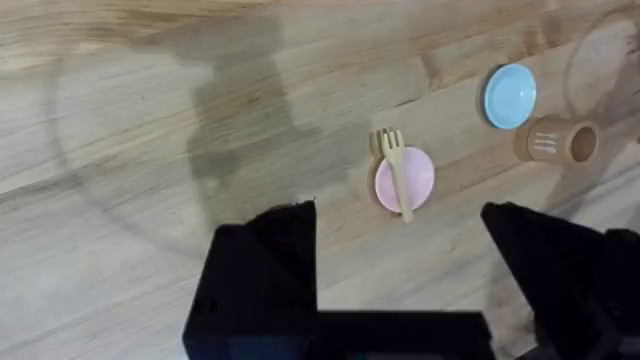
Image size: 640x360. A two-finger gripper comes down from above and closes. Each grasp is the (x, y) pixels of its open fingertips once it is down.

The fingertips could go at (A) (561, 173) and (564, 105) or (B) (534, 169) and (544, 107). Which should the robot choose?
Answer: A

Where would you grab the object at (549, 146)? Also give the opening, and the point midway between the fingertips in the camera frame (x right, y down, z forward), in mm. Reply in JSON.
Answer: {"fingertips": [[553, 171], [567, 111]], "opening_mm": 78, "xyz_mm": [317, -55, 474]}

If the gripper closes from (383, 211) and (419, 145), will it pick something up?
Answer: Yes

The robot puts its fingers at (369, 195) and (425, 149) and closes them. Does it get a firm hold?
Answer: Yes

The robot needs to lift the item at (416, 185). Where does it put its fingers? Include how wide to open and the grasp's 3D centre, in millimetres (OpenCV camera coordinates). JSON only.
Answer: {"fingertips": [[382, 211], [409, 141]], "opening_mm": 90, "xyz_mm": [94, -8, 436]}

